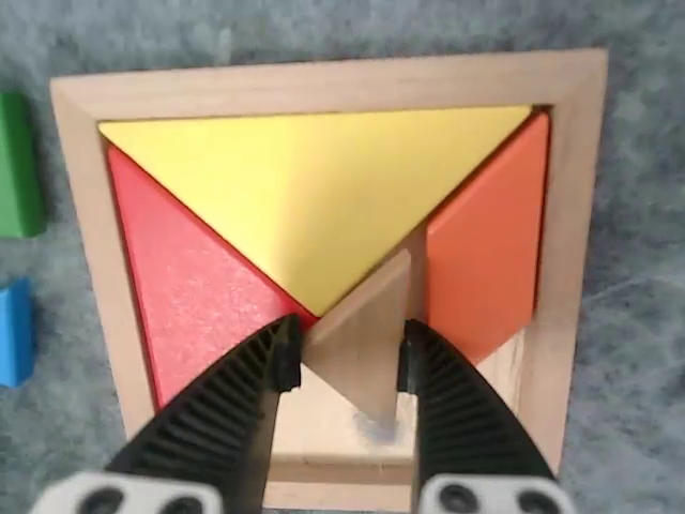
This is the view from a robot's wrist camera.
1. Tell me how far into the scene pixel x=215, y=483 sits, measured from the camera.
7.8 cm
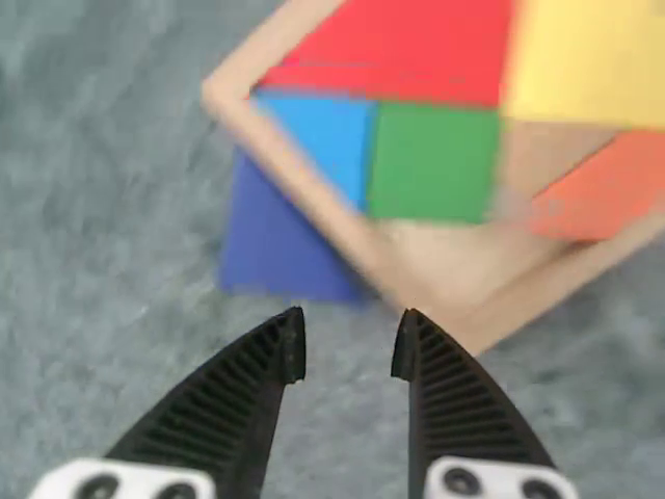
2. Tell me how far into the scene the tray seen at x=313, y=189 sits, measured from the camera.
14.4 cm
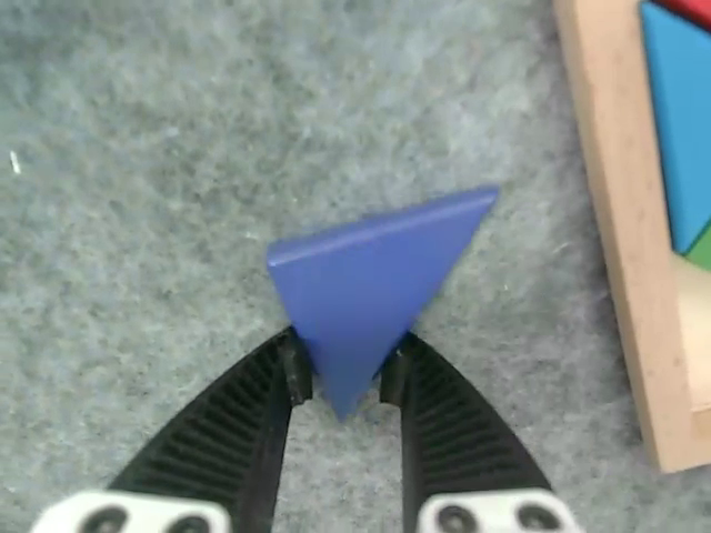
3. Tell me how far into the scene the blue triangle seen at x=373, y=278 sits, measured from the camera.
10.5 cm
